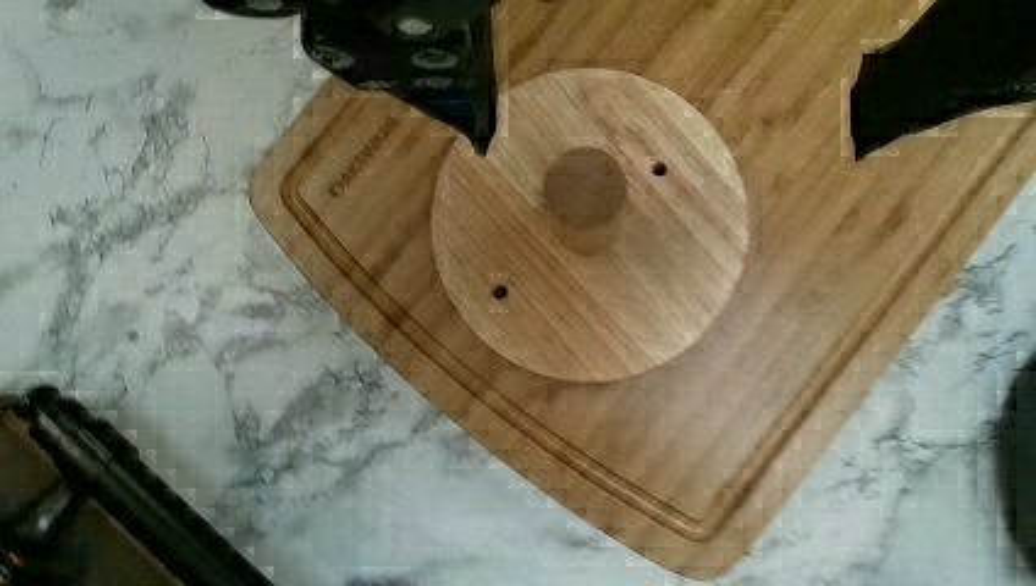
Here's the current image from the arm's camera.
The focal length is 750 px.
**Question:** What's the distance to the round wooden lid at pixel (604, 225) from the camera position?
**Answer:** 10.7 in

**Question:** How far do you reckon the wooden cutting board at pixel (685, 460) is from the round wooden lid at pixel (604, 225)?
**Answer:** 5.3 in

